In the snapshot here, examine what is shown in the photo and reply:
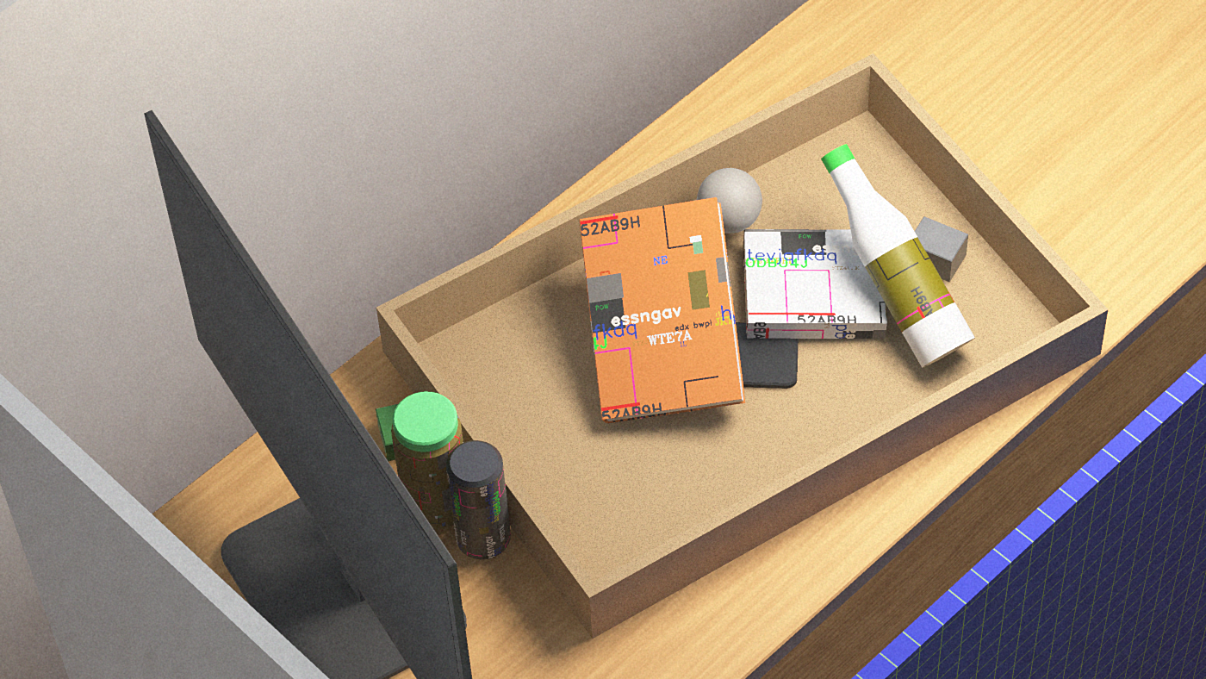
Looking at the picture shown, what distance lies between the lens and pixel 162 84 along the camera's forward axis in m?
3.142

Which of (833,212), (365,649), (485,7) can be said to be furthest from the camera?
(485,7)

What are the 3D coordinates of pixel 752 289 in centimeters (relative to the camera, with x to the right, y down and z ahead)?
(15.0, -5.1, 306.7)

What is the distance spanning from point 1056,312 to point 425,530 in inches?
34.61

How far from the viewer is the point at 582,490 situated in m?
2.975

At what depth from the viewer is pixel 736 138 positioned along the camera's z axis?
314.3cm

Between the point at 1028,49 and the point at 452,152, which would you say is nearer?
the point at 1028,49

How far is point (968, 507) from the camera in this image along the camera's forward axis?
3.834 metres

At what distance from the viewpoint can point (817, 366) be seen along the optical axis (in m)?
3.052

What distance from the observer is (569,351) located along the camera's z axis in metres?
3.073

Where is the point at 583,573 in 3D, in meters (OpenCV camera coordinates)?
(-0.018, 0.217, 2.835)

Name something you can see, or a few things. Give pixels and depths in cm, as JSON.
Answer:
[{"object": "can", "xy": [478, 499], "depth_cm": 284.5}, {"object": "jar", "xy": [426, 451], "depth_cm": 285.2}]

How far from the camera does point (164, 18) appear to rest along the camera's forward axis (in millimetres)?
3081

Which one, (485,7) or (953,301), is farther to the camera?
(485,7)

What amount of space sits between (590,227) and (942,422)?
1.309 ft

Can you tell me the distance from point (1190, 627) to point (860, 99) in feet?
2.151

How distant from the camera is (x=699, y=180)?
3161mm

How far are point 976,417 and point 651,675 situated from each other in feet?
1.394
